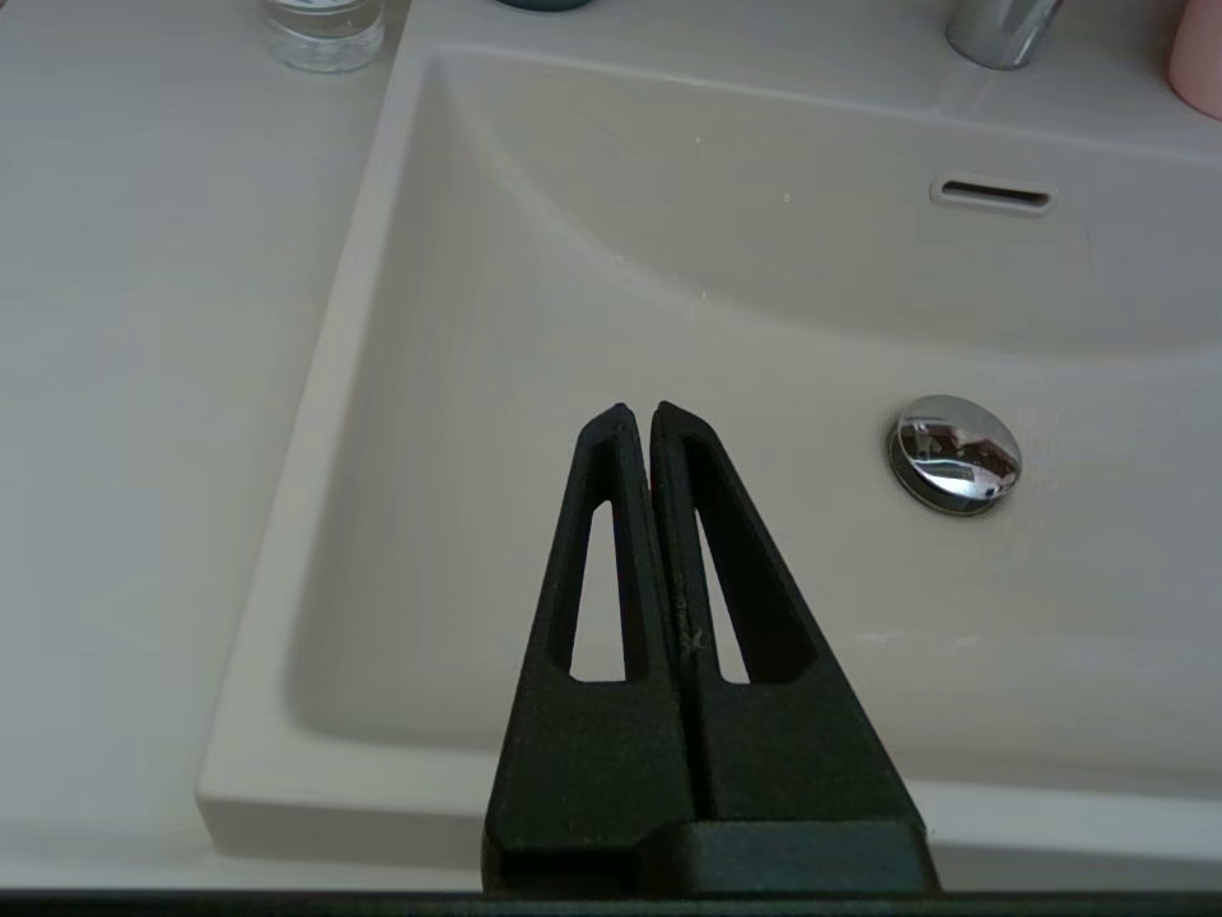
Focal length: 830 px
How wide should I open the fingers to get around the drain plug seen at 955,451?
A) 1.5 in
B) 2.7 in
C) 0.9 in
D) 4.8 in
B)
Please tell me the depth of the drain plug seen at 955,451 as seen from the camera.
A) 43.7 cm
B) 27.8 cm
A)
